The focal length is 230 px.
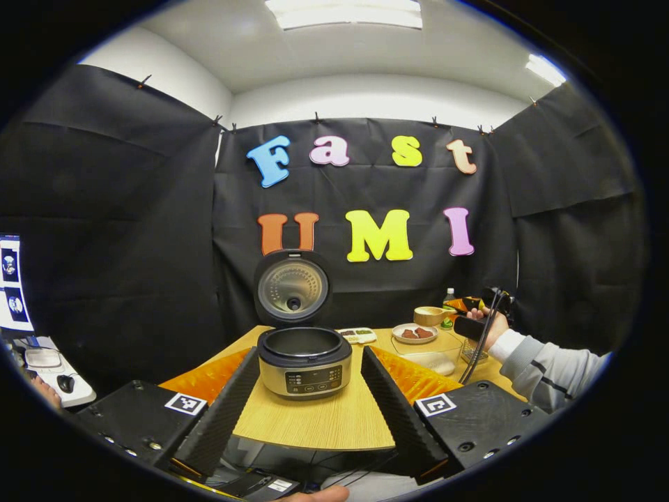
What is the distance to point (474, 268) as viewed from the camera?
1.072m

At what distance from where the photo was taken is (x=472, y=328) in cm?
35.2

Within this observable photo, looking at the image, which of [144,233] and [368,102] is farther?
[368,102]

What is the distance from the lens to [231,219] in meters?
1.082

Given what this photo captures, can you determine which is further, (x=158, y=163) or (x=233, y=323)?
(x=233, y=323)

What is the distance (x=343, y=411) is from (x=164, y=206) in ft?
3.520

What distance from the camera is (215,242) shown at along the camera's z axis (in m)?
1.061

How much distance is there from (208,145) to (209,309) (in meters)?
1.039

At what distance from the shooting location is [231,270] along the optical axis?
1.082 metres

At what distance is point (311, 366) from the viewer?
387 millimetres

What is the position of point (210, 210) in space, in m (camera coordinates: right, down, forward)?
(-0.663, -0.253, 1.038)

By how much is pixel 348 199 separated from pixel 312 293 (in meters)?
0.707

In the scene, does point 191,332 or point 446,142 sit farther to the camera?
point 446,142

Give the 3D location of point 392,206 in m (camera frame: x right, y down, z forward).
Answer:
(0.310, -0.270, 1.129)

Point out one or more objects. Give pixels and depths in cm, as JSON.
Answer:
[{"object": "small plate", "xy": [415, 334], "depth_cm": 81.8}, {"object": "wooden table", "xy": [320, 422], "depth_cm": 31.7}, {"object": "rice cooker", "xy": [304, 361], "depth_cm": 40.0}]

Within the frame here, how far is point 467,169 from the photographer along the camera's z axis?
1.091m

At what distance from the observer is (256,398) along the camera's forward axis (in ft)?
1.277

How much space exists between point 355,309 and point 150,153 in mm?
1302
